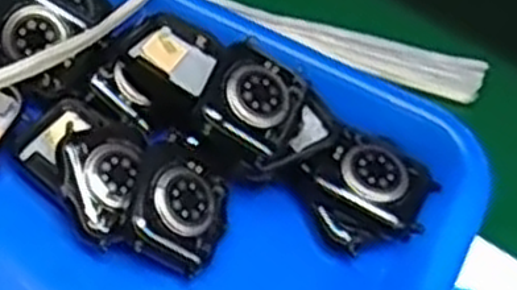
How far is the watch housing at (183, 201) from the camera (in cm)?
34.0
